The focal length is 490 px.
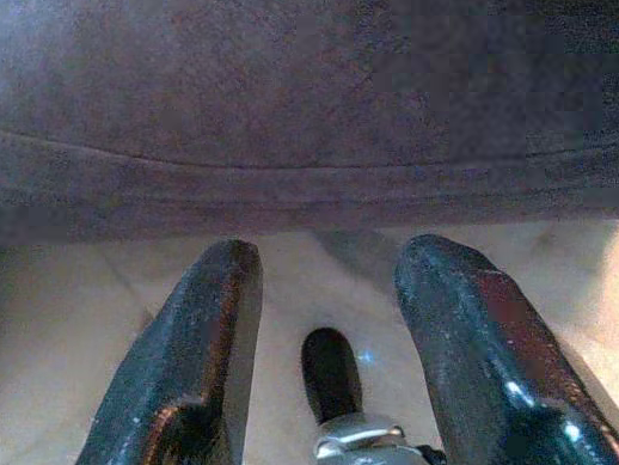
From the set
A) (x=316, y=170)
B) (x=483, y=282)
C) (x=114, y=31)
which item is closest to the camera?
(x=483, y=282)

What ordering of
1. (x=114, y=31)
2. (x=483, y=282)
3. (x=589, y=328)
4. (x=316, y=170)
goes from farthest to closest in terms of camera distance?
(x=589, y=328) → (x=316, y=170) → (x=114, y=31) → (x=483, y=282)

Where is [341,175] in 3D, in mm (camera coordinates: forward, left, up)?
(301, -20, 36)

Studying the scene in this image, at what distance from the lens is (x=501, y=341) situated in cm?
6.4

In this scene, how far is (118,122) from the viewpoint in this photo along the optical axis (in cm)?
27.4

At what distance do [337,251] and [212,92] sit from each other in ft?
1.417

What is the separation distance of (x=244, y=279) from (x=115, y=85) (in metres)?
0.223

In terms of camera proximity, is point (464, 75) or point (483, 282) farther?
point (464, 75)

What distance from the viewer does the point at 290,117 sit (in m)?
0.269

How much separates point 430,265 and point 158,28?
21.9cm

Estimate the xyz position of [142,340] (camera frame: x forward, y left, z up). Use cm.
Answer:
(7.1, 2.4, -1.6)

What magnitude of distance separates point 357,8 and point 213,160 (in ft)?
0.388

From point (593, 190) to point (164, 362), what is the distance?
32.7cm

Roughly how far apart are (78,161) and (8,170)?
4.7 cm

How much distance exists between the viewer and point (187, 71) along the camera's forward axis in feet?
0.834

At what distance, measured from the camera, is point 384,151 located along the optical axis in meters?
0.286

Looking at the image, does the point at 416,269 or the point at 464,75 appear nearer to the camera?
the point at 416,269

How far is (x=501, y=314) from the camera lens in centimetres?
6.7

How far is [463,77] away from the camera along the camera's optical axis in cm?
25.7

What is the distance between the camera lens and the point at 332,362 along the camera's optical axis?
2.030 ft

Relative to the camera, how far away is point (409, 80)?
25.8 cm

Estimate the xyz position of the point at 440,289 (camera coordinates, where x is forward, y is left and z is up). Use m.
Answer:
(0.079, -0.021, -0.009)

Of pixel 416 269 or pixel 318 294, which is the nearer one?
pixel 416 269
